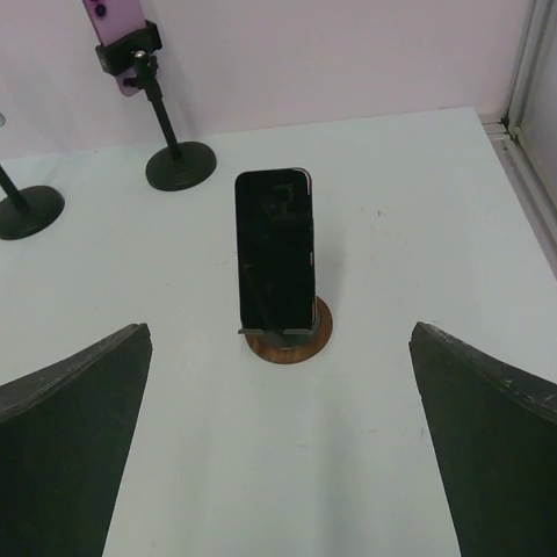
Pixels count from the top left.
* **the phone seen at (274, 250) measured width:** 2.7 inches
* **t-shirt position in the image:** not found
